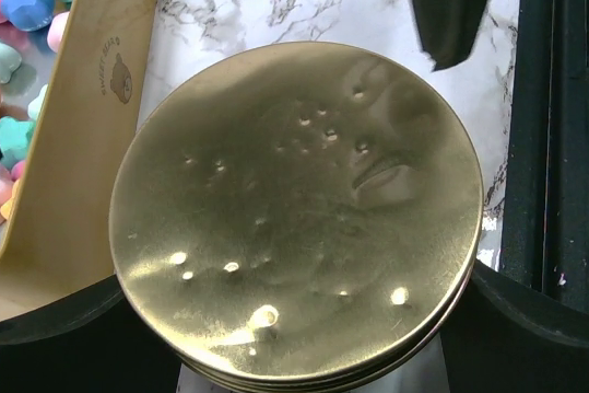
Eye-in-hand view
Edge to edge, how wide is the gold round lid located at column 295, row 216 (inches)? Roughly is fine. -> Probably around 3in.
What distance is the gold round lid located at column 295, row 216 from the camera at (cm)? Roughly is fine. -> Maybe 9cm.
